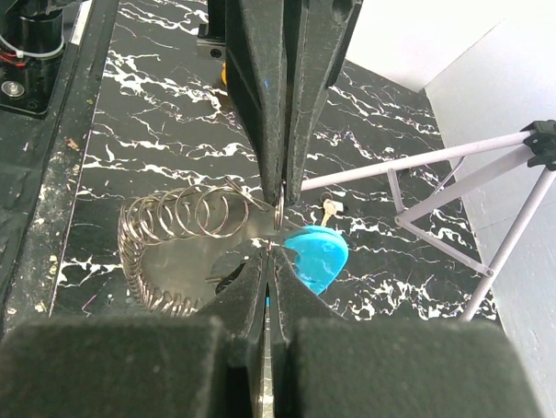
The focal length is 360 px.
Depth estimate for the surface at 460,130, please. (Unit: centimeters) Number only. 80.5
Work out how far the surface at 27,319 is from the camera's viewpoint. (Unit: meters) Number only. 0.312
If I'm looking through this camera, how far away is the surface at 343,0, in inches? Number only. 5.3
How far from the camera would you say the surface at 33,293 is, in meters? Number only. 0.323
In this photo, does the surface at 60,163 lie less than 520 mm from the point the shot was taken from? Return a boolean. true
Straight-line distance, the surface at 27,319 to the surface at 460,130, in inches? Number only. 33.3
